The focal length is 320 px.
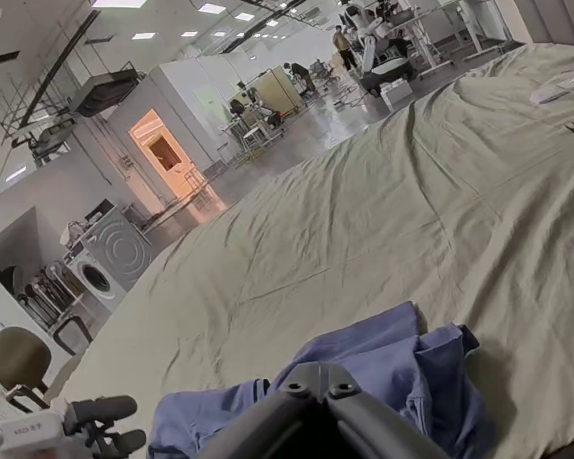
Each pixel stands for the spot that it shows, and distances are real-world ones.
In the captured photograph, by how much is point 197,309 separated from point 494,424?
65.6cm

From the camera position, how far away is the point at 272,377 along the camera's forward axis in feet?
1.344

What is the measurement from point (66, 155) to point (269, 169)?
19.358 ft

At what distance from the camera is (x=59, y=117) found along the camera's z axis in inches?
244.78

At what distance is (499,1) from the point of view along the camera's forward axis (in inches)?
86.32

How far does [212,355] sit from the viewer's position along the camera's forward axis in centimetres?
54.1

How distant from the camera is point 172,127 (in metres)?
7.082

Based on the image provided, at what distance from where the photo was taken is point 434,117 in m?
0.810

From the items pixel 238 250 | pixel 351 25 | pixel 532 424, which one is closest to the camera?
pixel 532 424

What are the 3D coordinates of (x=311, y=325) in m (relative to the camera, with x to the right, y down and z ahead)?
(0.034, 0.139, 0.451)

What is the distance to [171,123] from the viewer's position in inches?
277.02

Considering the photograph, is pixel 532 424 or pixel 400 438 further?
pixel 532 424

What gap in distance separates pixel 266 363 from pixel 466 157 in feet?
1.670

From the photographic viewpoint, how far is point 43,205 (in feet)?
20.128

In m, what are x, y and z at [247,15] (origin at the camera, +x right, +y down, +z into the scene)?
(-1.029, -5.039, 6.537)

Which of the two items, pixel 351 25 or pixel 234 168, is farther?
pixel 234 168

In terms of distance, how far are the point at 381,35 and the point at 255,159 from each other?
3.048 metres

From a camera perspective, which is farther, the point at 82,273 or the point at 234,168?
the point at 234,168

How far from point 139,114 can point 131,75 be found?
0.966 meters

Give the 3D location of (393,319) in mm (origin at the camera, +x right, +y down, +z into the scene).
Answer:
(124, 108, 358)

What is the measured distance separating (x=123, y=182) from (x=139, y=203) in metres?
0.772

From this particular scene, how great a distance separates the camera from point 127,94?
691.5 centimetres

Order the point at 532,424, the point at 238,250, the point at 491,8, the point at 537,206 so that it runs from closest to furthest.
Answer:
the point at 532,424 → the point at 537,206 → the point at 238,250 → the point at 491,8
